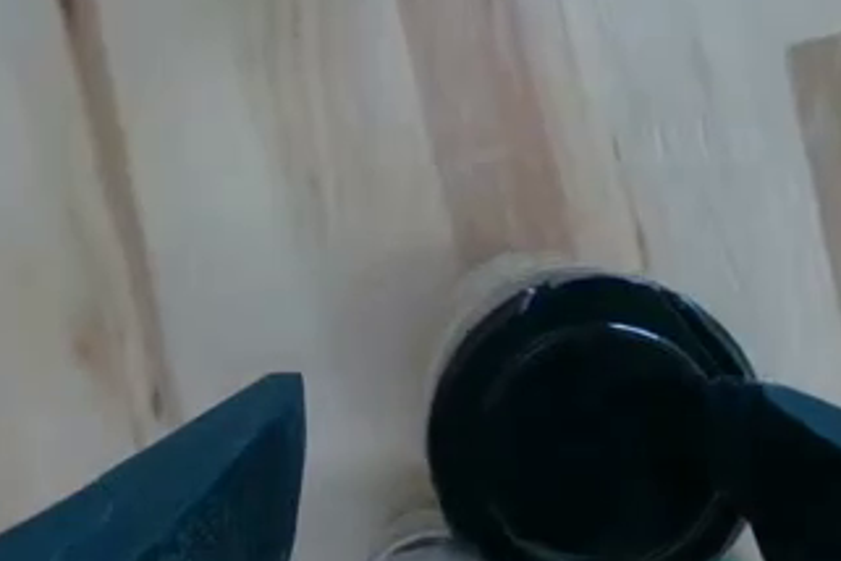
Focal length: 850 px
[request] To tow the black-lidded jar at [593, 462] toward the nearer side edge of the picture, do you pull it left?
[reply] no
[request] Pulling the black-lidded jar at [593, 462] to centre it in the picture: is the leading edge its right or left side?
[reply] left
